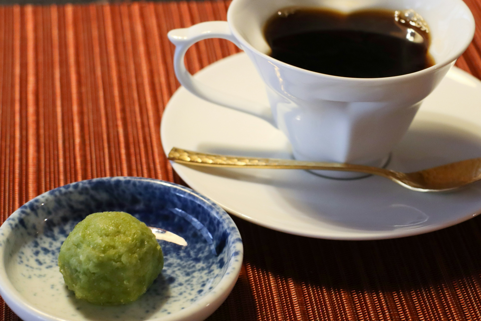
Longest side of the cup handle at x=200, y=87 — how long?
54 mm.
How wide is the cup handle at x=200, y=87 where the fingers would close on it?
28 mm.
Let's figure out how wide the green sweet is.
34 mm.
